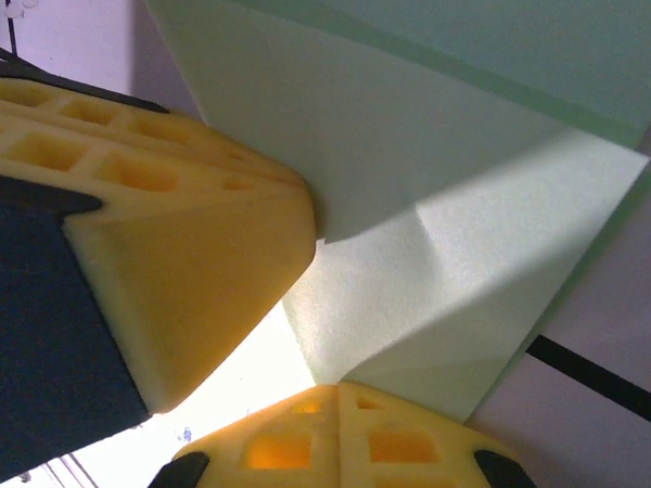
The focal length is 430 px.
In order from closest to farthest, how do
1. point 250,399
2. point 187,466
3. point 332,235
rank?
1. point 187,466
2. point 332,235
3. point 250,399

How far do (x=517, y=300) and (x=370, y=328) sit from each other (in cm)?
2.8

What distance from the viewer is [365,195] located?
75mm

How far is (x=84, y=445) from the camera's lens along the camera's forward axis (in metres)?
0.066

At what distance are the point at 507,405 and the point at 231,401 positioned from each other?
7.7 centimetres

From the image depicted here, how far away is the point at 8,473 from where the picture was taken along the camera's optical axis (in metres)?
0.066

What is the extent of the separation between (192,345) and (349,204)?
36 mm

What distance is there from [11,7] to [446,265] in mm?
155

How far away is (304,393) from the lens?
0.275ft

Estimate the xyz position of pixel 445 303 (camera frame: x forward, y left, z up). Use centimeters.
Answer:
(7.2, -2.0, -1.0)

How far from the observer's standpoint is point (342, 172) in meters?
0.077

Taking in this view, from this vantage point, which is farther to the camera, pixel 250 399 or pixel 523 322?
pixel 250 399

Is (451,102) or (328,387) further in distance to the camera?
(328,387)

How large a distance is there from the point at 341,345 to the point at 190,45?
0.231 ft

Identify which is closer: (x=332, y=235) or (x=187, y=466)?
(x=187, y=466)

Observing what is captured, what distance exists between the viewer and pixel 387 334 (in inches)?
3.17

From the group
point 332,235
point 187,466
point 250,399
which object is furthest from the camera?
point 250,399

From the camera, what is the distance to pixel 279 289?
0.247ft

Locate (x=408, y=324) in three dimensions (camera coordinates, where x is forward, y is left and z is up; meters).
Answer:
(0.077, -0.015, -0.015)

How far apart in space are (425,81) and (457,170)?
0.014 m

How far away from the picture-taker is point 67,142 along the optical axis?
62mm

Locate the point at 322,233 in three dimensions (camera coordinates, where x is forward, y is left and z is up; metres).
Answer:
(0.083, 0.000, 0.002)

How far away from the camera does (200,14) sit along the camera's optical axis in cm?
8.7
